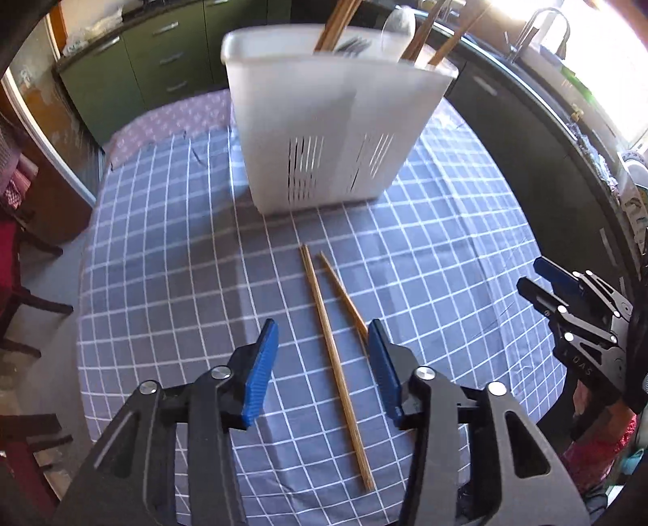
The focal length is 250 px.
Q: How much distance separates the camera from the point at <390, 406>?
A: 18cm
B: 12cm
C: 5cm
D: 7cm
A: D
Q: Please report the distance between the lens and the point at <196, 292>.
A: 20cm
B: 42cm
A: A
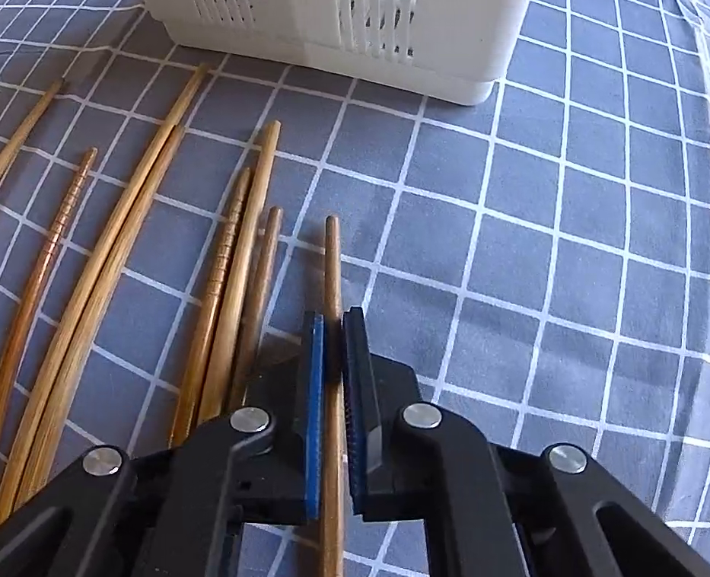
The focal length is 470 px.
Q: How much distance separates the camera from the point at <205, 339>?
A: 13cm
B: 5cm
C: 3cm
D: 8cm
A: A
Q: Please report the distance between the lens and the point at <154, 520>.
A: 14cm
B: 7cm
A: B
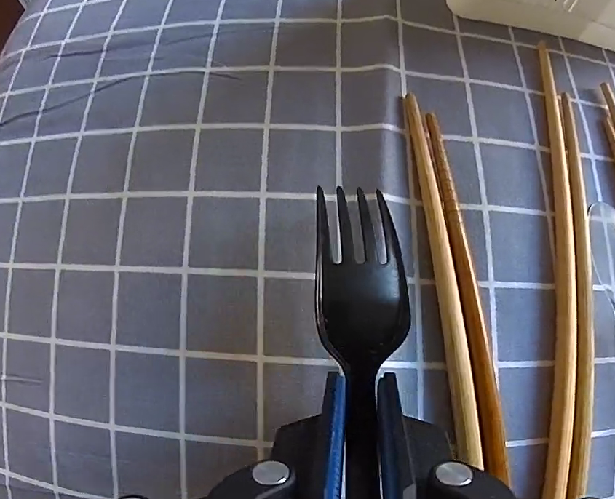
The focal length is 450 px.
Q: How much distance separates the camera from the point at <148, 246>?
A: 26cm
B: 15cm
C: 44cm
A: B
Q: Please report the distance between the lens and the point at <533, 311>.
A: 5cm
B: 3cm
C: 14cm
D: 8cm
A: C
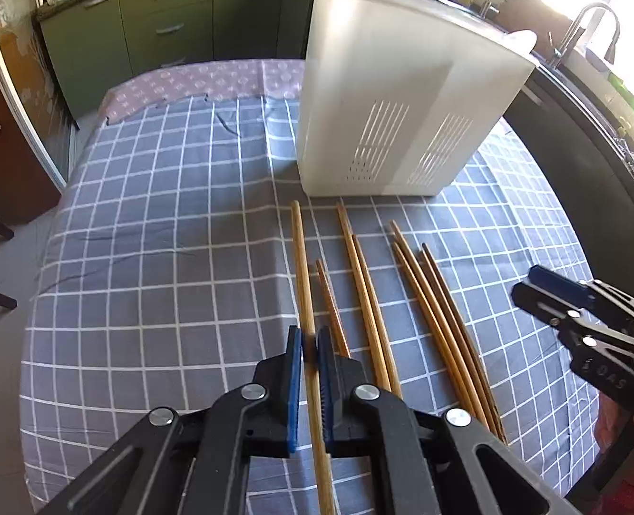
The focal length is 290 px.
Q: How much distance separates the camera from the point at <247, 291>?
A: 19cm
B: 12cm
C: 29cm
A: A
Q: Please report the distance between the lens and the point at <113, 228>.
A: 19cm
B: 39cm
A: A
